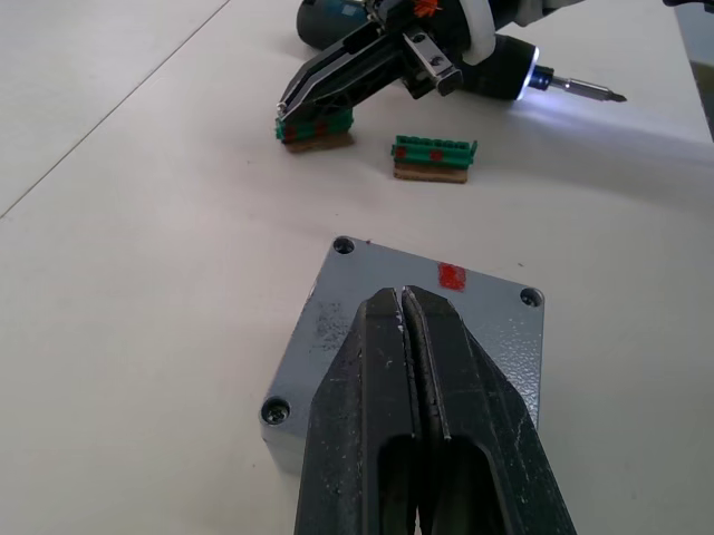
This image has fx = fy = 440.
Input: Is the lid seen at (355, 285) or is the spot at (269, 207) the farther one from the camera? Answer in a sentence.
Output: From the camera's viewpoint, the farther of the lid seen at (355, 285) and the spot at (269, 207) is the spot at (269, 207).
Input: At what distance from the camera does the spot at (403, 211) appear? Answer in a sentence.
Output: From where the picture was taken, the spot at (403, 211) is about 0.230 metres away.
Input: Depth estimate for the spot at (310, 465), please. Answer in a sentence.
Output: The spot at (310, 465) is at a depth of 0.056 metres.
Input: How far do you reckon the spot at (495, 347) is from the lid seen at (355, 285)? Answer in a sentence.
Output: The actual distance between the spot at (495, 347) and the lid seen at (355, 285) is close to 0.047 metres.
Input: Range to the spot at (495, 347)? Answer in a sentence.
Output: From where the picture was taken, the spot at (495, 347) is about 0.132 metres away.
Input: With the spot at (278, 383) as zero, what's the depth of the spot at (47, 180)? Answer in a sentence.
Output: Subtracting the depth of the spot at (278, 383) from that of the spot at (47, 180) gives 0.109 metres.
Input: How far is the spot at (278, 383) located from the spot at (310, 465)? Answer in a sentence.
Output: The distance separating the spot at (278, 383) and the spot at (310, 465) is roughly 0.064 metres.
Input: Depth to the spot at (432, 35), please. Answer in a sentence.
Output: In this image, the depth of the spot at (432, 35) is roughly 0.208 metres.
